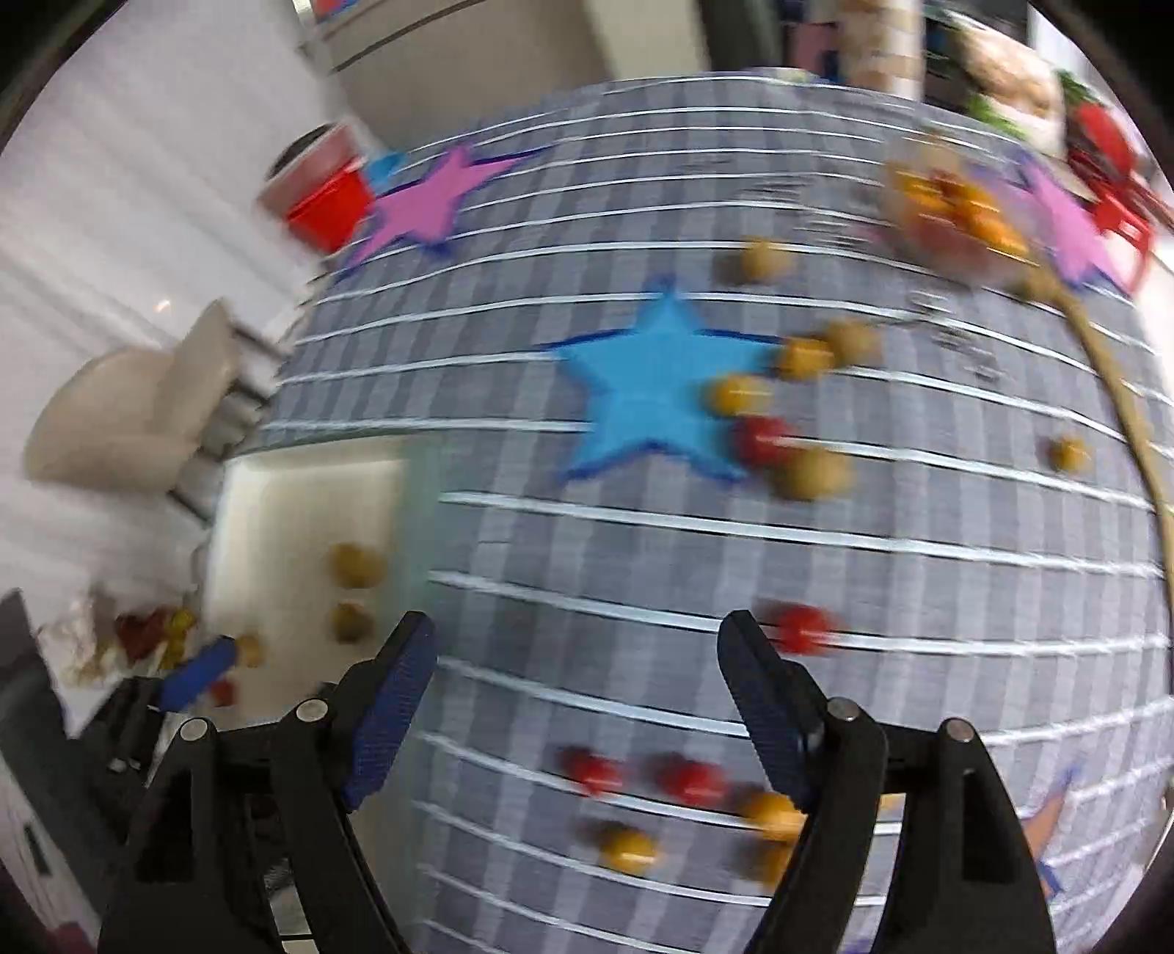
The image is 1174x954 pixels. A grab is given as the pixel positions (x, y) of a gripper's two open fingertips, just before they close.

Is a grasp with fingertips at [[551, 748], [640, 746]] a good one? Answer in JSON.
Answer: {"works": false, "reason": "slips"}

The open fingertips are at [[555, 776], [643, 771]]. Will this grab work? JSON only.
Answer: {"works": true}

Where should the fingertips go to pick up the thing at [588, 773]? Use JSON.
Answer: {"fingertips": [[565, 742], [633, 799]]}

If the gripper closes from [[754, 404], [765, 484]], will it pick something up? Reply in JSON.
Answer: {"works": false, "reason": "blocked"}

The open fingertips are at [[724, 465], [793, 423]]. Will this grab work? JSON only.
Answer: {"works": true}

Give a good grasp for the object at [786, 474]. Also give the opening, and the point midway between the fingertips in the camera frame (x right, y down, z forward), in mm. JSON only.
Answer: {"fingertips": [[759, 506], [810, 426]], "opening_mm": 46, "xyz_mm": [93, -16, 184]}

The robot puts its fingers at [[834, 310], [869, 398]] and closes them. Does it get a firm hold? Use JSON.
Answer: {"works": true}

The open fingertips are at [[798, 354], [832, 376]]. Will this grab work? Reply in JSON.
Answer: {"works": false, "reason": "finger_hits_object"}

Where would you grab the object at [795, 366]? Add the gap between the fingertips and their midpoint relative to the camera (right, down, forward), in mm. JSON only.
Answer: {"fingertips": [[809, 323], [839, 391]], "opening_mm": 42, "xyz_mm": [123, -71, 190]}

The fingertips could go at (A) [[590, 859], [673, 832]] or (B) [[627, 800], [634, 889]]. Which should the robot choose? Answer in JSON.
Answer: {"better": "B", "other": "slips"}

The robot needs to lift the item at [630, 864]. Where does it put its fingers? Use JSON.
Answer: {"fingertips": [[630, 812], [630, 878]]}

